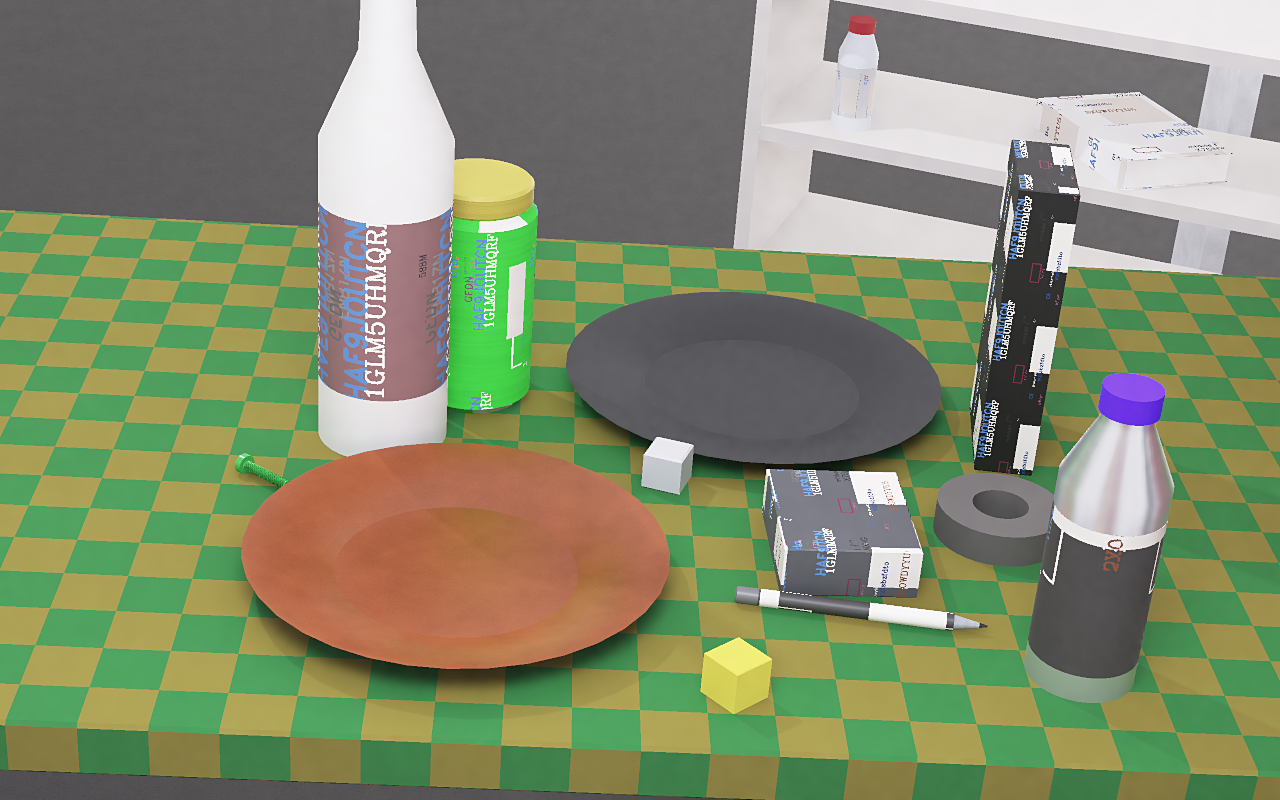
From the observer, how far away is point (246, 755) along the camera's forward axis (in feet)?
3.369

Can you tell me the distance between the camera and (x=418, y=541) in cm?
117.4

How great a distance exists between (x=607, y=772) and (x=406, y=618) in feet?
0.467

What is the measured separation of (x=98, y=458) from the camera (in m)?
1.238

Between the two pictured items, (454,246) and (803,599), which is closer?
(803,599)

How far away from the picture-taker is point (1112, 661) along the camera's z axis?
1.078 m

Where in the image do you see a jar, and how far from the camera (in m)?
(491, 285), 1.271 m

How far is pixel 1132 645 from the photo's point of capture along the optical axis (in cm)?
108.0

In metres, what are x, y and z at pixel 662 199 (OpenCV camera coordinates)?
(0.042, -0.378, 4.069)

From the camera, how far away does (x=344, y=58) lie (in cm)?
465.5

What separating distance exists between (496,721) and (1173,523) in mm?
444

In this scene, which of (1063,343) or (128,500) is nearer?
(128,500)

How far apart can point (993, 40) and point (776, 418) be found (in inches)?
154.19

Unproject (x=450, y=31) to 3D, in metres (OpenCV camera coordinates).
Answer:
(-0.427, -0.831, 4.865)

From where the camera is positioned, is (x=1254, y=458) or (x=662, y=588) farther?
(x=1254, y=458)

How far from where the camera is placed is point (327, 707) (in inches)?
41.01

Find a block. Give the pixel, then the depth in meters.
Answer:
[667, 465], 1.238 meters

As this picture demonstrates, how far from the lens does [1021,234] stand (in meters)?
1.223

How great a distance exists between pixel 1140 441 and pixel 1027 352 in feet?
0.747
